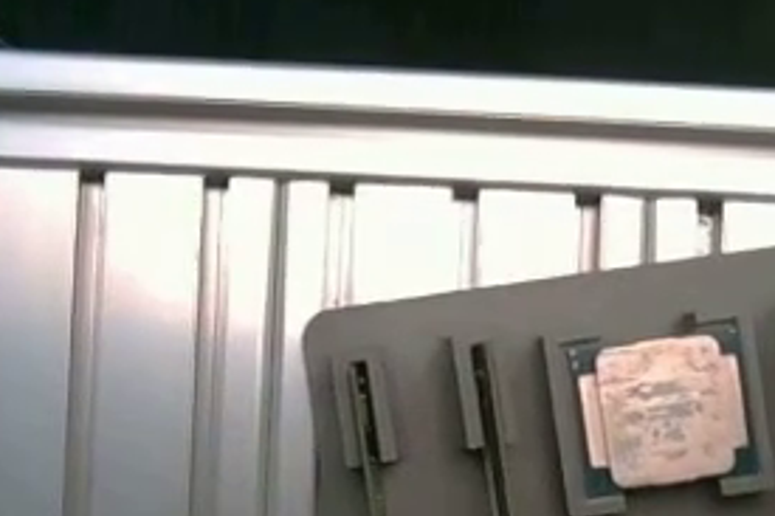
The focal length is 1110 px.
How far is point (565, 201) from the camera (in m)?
0.36
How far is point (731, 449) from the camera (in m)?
0.34
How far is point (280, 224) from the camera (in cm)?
35.9
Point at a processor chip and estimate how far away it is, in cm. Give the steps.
Location: (672, 390)
Edge pixels: (597, 420), (743, 401)
Apparent size = √((743 - 597)² + (420 - 401)²) = 147 px
Actual size ≈ 4.5 cm
Depth = focal length · actual size / apparent size = 1110 · 4.5 / 147 = 34.0 cm
